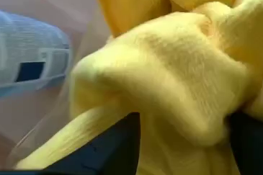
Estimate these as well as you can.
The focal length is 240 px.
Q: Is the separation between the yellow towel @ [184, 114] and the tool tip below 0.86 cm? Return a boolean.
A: False
